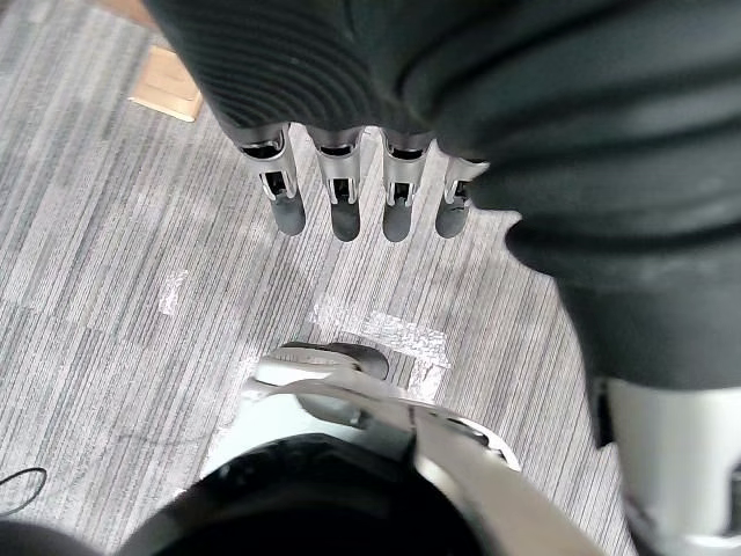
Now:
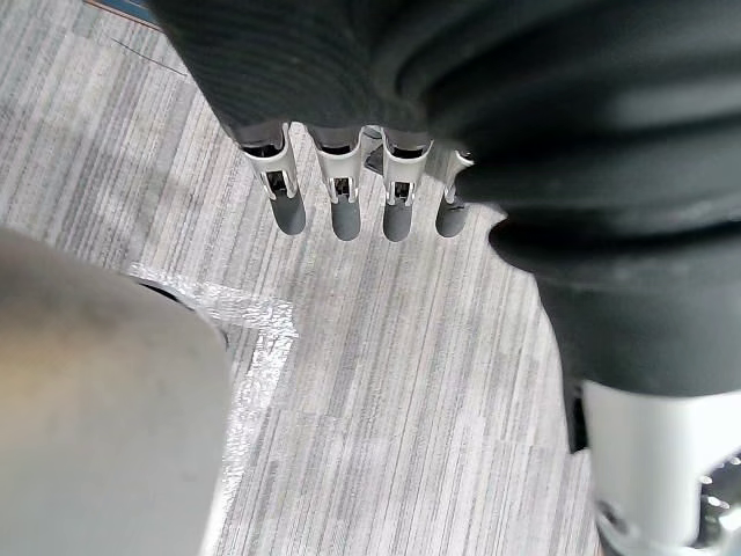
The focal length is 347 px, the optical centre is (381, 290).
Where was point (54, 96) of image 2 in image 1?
hidden
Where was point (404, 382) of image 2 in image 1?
[558, 430]
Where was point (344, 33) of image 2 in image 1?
on the gripper
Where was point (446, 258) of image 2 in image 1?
hidden
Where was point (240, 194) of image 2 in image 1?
hidden
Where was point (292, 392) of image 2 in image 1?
hidden
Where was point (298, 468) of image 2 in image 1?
hidden
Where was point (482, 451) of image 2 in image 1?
hidden
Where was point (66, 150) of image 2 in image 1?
hidden
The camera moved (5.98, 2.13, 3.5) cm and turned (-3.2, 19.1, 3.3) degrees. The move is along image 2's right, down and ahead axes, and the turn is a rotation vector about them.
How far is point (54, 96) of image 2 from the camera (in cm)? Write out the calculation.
Same point in image 1: hidden, so can't triangulate
Estimated depth ≈ 45.7 cm
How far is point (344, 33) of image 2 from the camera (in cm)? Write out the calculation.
Same point in image 1: it moves with the camera, so can't triangulate
Estimated depth ≈ 5.8 cm
